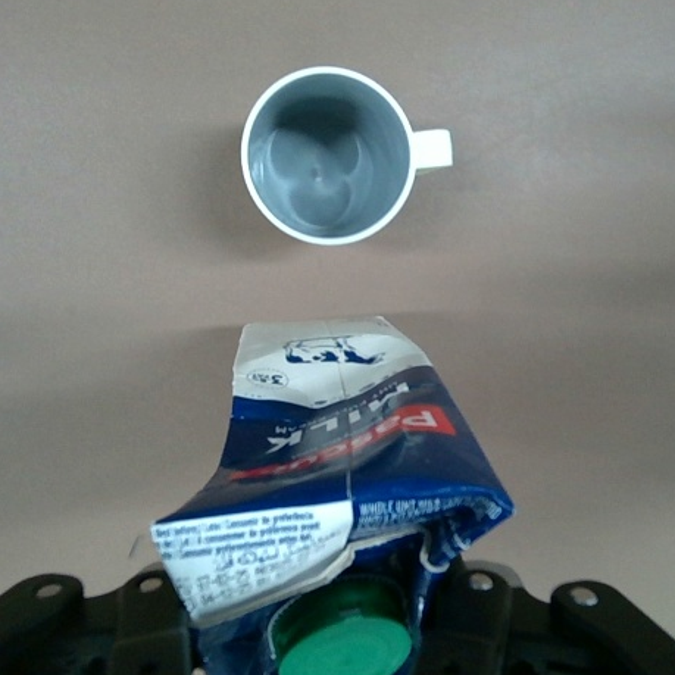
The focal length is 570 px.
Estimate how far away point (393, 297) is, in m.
0.379
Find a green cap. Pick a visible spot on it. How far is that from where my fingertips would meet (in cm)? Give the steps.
Where the fingertips would meet: pixel (342, 558), depth ≈ 16.4 cm
Green cap: pixel (344, 649), depth ≈ 11.1 cm
Forward = object depth - fingertip depth = 11.1 - 16.4 = -5.3 cm
Right of the fingertips ≈ 0.4 cm
Down from the fingertips ≈ -0.2 cm
Total distance = √(forward² + right² + down²) = √((-5.3)² + 0.4² + (-0.2)²) = 5.3 cm
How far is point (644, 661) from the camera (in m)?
0.090
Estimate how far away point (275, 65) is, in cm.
33.7
